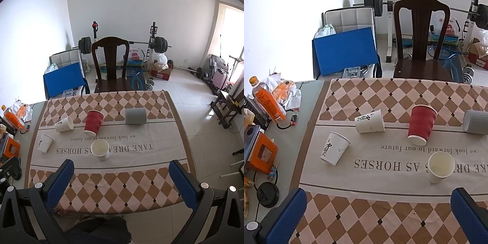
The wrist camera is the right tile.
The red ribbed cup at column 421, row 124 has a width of 0.074 meters.
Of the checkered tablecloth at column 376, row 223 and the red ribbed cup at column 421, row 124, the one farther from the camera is the red ribbed cup.
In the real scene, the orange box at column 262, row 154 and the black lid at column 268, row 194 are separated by 0.140 meters, point to point.
